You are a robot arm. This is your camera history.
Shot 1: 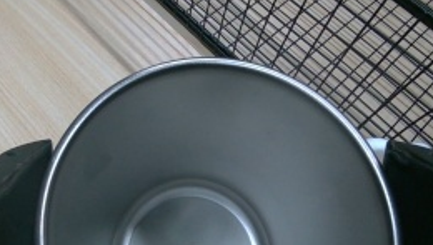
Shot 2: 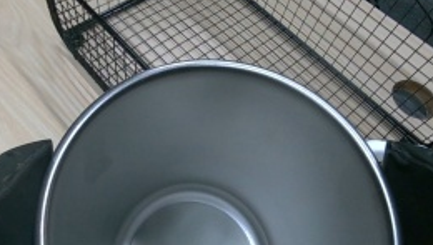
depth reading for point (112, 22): 15 in.
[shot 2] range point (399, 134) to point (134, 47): 11 in.
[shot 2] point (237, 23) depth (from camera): 16 in.
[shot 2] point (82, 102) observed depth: 13 in.
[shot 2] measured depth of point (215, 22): 16 in.
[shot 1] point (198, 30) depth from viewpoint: 9 in.
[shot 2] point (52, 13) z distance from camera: 13 in.
